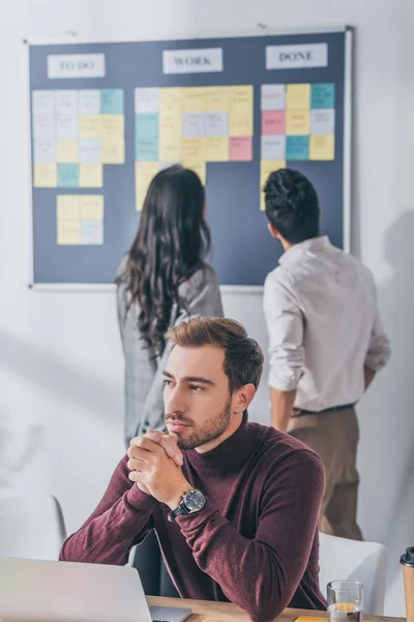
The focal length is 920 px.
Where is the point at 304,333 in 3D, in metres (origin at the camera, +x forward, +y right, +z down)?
(3.08, 0.33, 0.07)

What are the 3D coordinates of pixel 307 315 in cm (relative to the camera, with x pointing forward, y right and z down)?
(304, 33, 2)

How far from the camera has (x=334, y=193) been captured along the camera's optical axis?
329 centimetres

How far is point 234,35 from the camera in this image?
10.9ft

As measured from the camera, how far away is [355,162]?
3.29 metres

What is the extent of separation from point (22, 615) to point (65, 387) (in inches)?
78.8

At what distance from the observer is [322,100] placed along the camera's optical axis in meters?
3.28

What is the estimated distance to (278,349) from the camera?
9.86 ft

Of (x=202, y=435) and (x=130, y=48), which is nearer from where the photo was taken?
(x=202, y=435)

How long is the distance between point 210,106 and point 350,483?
57.0 inches

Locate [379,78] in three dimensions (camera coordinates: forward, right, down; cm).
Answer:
(324, 61, -82)

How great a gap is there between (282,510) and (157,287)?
1473 mm

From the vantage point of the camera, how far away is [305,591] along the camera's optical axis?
189 cm

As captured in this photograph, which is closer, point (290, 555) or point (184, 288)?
point (290, 555)

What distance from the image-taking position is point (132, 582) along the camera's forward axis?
4.98 feet

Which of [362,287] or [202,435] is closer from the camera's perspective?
[202,435]

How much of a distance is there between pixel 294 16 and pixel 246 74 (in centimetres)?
26

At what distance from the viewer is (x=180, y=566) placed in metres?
1.95

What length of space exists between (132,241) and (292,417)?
900 mm

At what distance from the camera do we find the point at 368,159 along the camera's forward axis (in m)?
3.27

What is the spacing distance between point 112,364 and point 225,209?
2.40 feet
